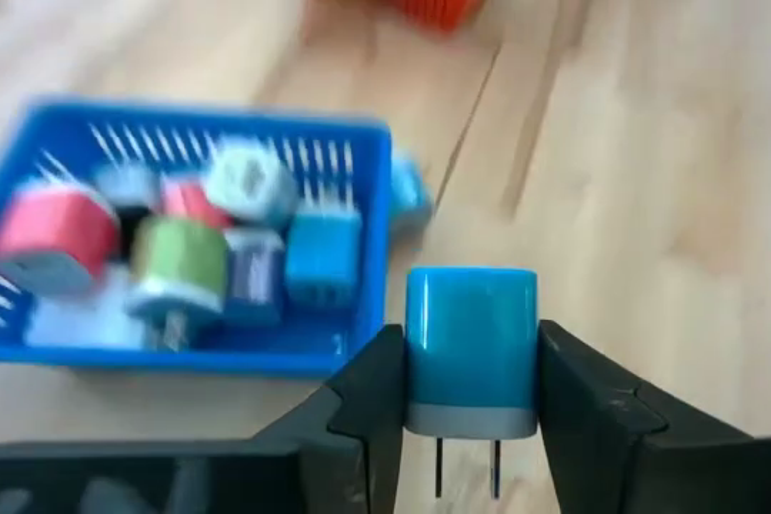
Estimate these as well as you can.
Q1. Picture the camera frozen in place: which way must the blue tray at (56, 140) move to reach the horizontal centre of the image?
A1. right

Q2. The small teal-blue block at (323, 244) is where the small blue charger plug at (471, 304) has to end up. Which way does it move, left or right?
A2. left

Q3. Using the small blue charger plug as the baseline, is the blue tray at (56, 140) closer to the camera or farther from it?
A3. farther

Q4. With respect to the image's vertical axis, is the blue tray at (56, 140) displaced down or up from the small blue charger plug?
A4. up

Q5. In terms of distance from the camera, is the small blue charger plug closer or farther than the small teal-blue block at (323, 244)?
A5. closer

Q6. Do you think the small teal-blue block at (323, 244) is narrow enough for the gripper fingers if they open to 1 cm? Return a boolean.
A6. false

